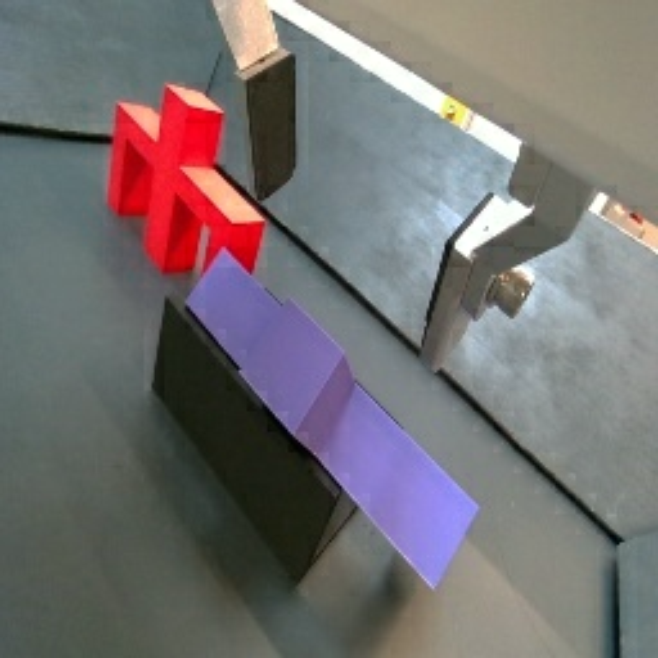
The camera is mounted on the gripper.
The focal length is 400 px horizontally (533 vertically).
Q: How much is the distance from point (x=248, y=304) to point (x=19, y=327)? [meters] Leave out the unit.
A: 0.136
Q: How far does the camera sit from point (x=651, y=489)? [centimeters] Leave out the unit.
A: 32.0
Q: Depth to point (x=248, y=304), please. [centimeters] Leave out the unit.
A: 20.3
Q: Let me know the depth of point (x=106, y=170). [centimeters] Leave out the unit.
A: 39.3
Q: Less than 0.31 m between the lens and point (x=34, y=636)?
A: Yes.
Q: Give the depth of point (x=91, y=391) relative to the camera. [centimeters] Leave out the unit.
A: 21.7
